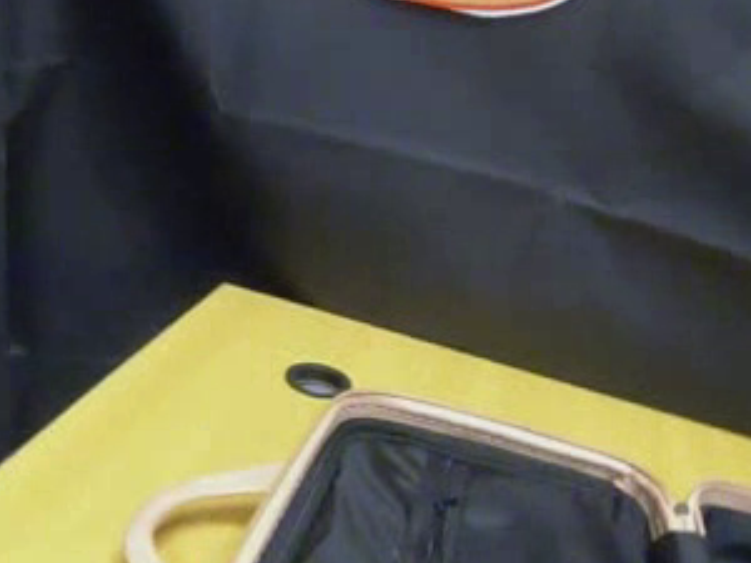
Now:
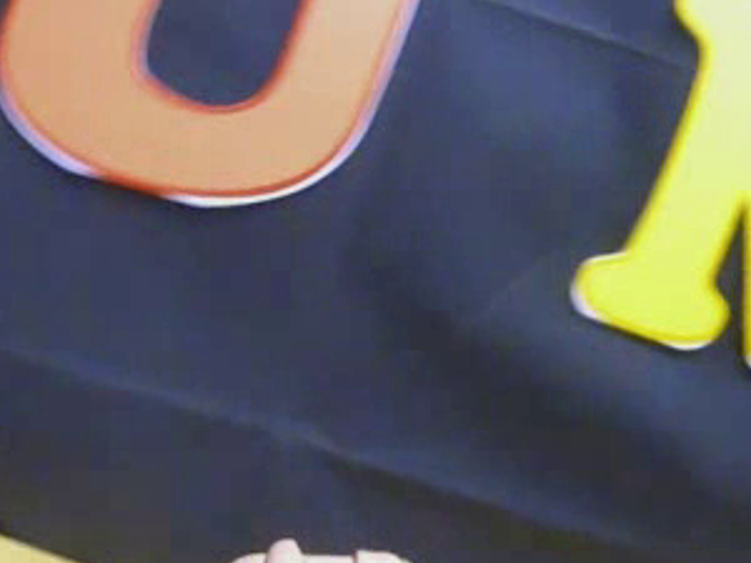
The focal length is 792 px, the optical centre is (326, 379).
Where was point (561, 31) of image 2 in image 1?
out of view
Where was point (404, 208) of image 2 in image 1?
[641, 18]
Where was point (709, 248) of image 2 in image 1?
out of view
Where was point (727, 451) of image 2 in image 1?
out of view
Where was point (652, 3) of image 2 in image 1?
out of view
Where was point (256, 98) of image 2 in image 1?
out of view
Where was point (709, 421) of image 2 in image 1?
out of view
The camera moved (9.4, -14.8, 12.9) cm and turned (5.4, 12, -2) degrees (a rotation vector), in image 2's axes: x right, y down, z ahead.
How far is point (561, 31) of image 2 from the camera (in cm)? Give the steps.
In image 1: out of view, so can't triangulate
Depth by eye ≈ 44.6 cm
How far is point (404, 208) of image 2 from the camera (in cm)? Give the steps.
In image 1: (641, 18)
Lens distortion: too large to triangulate
Depth by eye ≈ 48.6 cm
